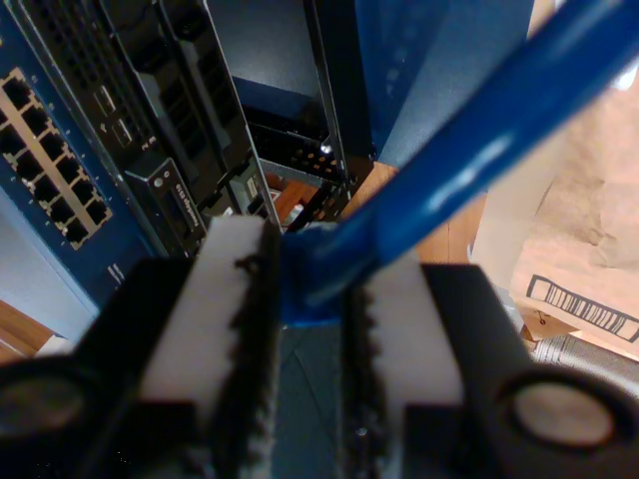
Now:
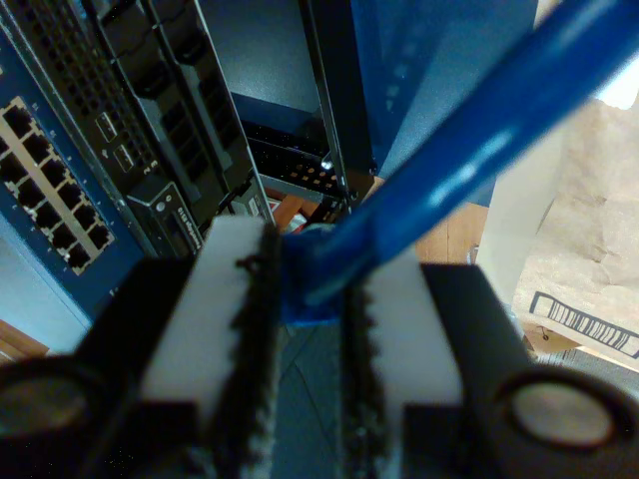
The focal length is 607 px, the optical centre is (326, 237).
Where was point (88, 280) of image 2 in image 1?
[86, 255]
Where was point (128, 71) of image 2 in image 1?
[127, 45]
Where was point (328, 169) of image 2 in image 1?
[328, 153]
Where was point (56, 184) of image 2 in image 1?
[54, 157]
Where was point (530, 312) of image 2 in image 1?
[527, 296]
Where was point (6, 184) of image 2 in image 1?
[4, 155]
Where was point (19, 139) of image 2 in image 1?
[18, 110]
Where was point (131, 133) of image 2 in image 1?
[129, 108]
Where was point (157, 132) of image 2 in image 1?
[155, 108]
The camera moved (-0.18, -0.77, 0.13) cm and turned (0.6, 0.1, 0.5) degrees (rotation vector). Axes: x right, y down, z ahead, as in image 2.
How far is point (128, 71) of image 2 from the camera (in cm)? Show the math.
Same point in image 1: (127, 45)
Lens distortion: small
With the camera's turn undone = (127, 45) rotated by (-0.6, -0.1, -0.5) degrees = (125, 54)
Disparity in y = 54 - 71 = -17 px
Pixels from centre = 54 - 237 = -183 px
Depth = (focal length * move down - pixels from centre * move ahead) / disparity = (607 * (-0.77) - (-183) * 0.13) / (-17) = (-467.39 - (-23.79)) / (-17) = -443.6 / (-17) = 26.1 cm
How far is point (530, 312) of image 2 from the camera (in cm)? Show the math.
Same point in image 1: (527, 296)
Lens distortion: small
With the camera's turn undone = (527, 296) rotated by (-0.6, -0.1, -0.5) degrees = (527, 301)
Disparity in y = 301 - 312 = -11 px
Pixels from centre = 301 - 237 = 64 px
Depth = (focal length * move down - pixels from centre * move ahead) / disparity = (607 * (-0.77) - 64 * 0.13) / (-11) = (-467.39 - 8.32) / (-11) = -475.71 / (-11) = 43.2 cm
